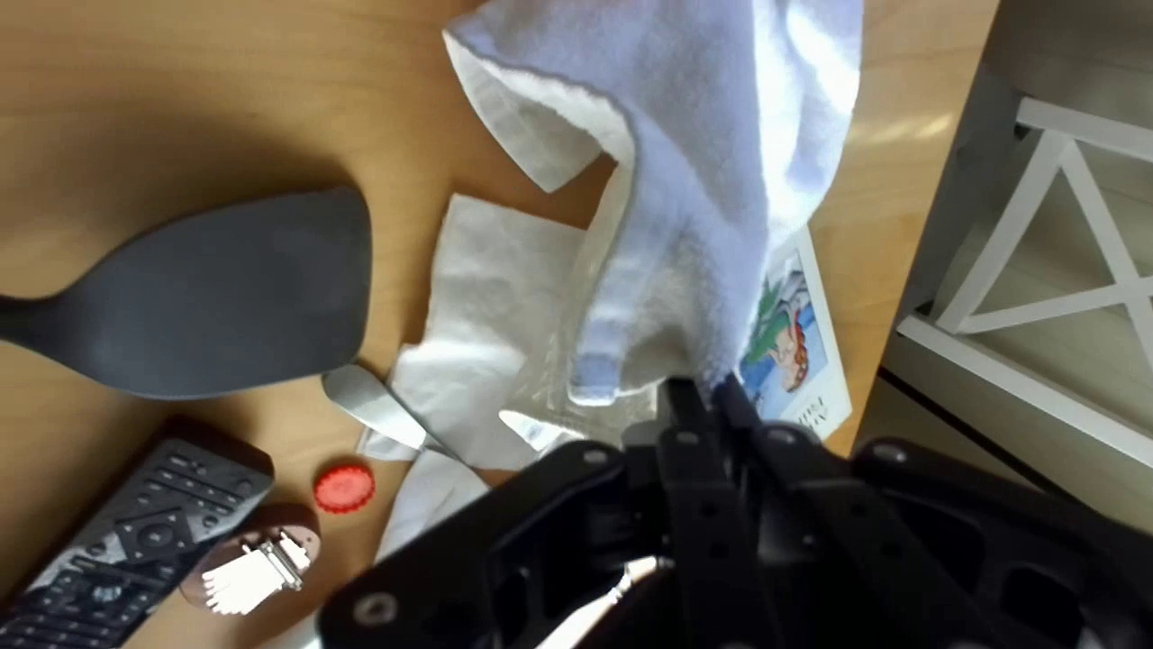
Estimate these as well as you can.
1. What's the red cap seen at (343,489)'s width? Reply in plain English.
That'd be about 3.3 centimetres.
2. Depth reading at the red cap seen at (343,489)? Reply in plain English.
I'd estimate 36.6 centimetres.
3. how far apart the grey spatula seen at (242,294) and the red cap seen at (343,489)
Reply in plain English.
They're about 13.9 centimetres apart.
